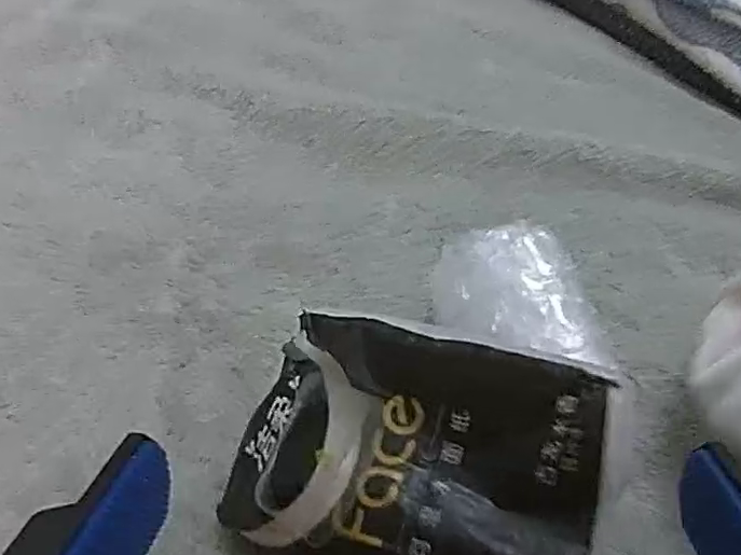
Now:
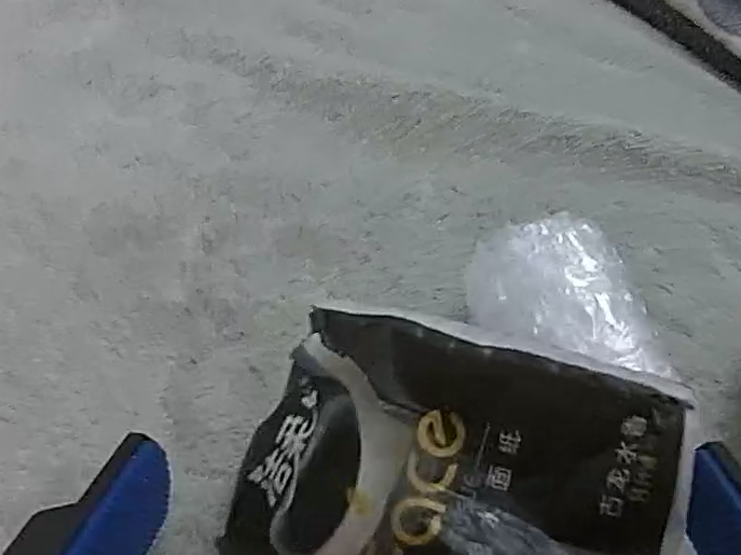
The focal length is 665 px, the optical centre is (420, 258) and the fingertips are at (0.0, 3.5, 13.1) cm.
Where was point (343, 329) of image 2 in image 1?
[324, 329]
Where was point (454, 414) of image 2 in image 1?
[414, 398]
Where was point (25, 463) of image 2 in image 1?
[36, 457]
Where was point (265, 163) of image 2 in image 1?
[245, 189]
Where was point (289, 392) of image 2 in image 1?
[281, 377]
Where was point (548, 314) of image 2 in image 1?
[507, 313]
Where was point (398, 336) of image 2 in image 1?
[368, 335]
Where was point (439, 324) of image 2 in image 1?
[404, 324]
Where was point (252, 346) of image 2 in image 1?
[233, 349]
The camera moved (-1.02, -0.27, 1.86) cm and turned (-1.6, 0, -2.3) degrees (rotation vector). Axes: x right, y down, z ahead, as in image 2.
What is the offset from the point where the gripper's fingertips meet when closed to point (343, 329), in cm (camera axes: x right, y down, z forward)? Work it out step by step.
Same point in image 1: (324, 329)
Lens distortion: small
Without the rotation = (324, 329) rotated by (1.6, 0, 2.3) degrees = (322, 306)
Disparity in y = 306 - 329 = -23 px
Pixels from centre = 306 - 258 = 48 px
Depth = (focal length * move down - pixels from centre * move ahead) / disparity = (665 * (-0.27) - 48 * 1.86) / (-23) = (-179.55 - 89.28) / (-23) = -268.83 / (-23) = 11.7 cm
Right of the camera = (x - centre x) * depth / focal length = (343 - 420) * 11.7 / 665 = -1.4 cm
Down from the camera = (y - centre y) * depth / focal length = (329 - 258) * 11.7 / 665 = 1.2 cm
From the fingertips = (right, down, depth) - fingertips = (-1.4, 1.2, 11.7) - (0.0, 3.5, 13.1) = (-1.4, -2.3, -1.4) cm
Between the fingers? no
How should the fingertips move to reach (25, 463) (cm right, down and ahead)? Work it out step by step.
Same point in image 1: (36, 457)
Lens distortion: noticeable, but triangulation still works here
Without the rotation = (36, 457) rotated by (1.6, 0, 2.3) degrees = (32, 422)
Disparity in y = 422 - 463 = -41 px
Pixels from centre = 422 - 258 = 164 px
Depth = (focal length * move down - pixels from centre * move ahead) / disparity = (665 * (-0.27) - 164 * 1.86) / (-41) = (-179.55 - 305.04) / (-41) = -484.59 / (-41) = 11.8 cm
Right of the camera ~ -8.4 cm
Down from the camera ~ 4.4 cm
From the fingertips = (right, down, depth) - fingertips = (-8.4, 4.4, 11.8) - (0.0, 3.5, 13.1) = (-8.4, 0.9, -1.3) cm
Between the fingers? no
